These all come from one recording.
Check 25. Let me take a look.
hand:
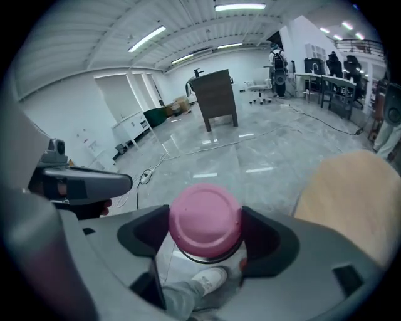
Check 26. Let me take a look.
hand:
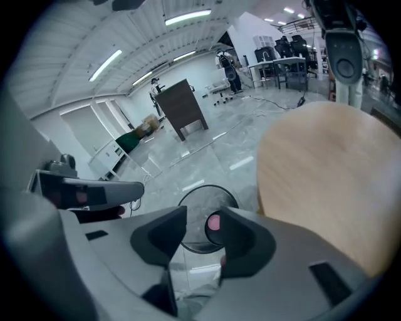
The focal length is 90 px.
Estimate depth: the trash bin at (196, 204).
~0.60 meters.
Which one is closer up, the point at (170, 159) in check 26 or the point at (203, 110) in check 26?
The point at (170, 159) in check 26.
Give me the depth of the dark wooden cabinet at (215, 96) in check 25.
~1.01 meters.
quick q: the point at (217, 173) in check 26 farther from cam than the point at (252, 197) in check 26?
Yes.
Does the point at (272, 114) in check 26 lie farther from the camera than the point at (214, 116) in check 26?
No.
